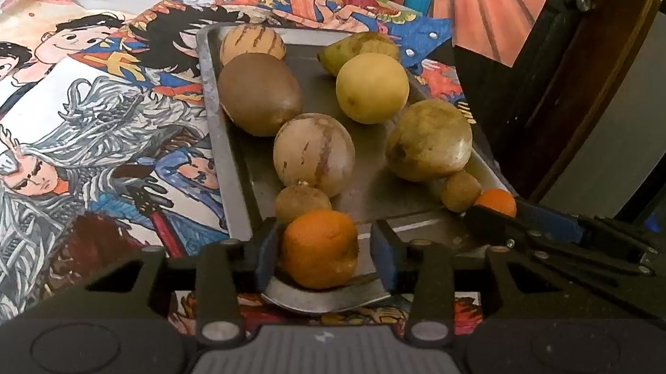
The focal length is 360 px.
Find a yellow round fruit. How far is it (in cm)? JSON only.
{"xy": [371, 84], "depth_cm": 25.8}
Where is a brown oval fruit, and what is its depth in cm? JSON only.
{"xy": [259, 93], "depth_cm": 21.0}
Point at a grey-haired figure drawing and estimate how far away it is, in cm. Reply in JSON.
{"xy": [59, 177], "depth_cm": 15.7}
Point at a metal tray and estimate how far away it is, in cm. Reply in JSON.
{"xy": [240, 169], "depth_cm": 19.7}
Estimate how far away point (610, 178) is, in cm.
61.4
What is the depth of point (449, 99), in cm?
36.6
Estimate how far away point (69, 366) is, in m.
0.04
